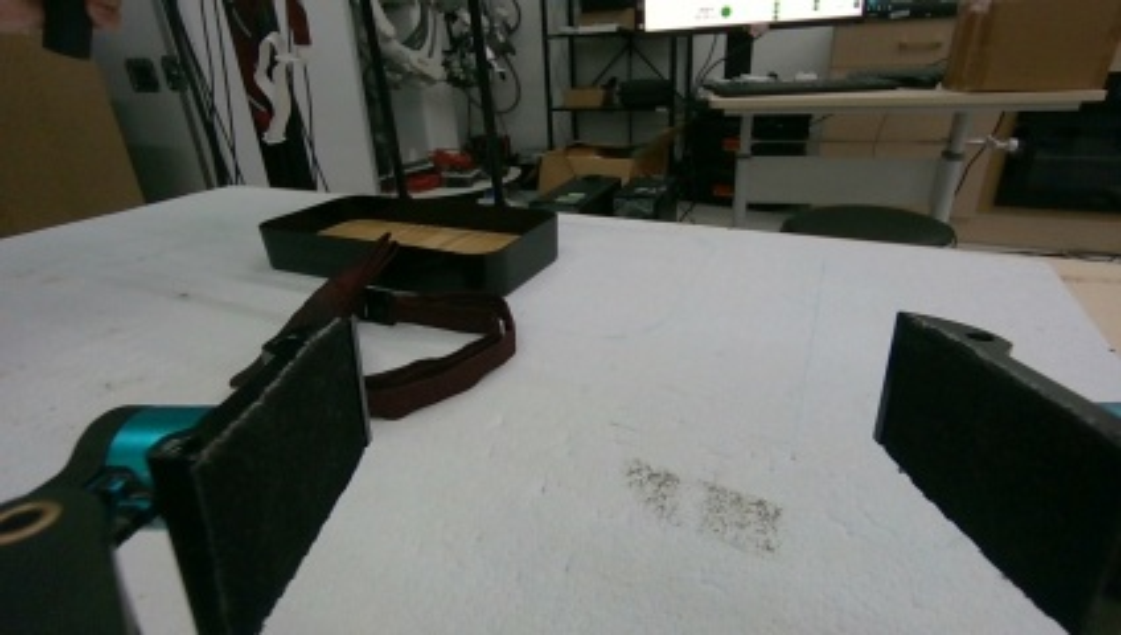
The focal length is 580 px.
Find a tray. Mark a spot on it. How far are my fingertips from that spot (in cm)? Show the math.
Where the fingertips would meet: pixel (606, 350), depth ≈ 11.2 cm
Tray: pixel (487, 257), depth ≈ 32.2 cm
Ahead = object depth - fingertip depth = 32.2 - 11.2 = 21.0 cm
Right of the fingertips ≈ -4.9 cm
Down from the fingertips ≈ -3.9 cm
Straight-line distance = sqrt(ahead^2 + right^2 + down^2) = sqrt(21.0^2 + (-4.9)^2 + (-3.9)^2) = 21.9 cm
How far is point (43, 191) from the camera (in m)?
1.594
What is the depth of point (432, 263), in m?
0.334
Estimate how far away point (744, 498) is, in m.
0.183
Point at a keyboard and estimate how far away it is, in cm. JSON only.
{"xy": [847, 85], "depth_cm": 140.0}
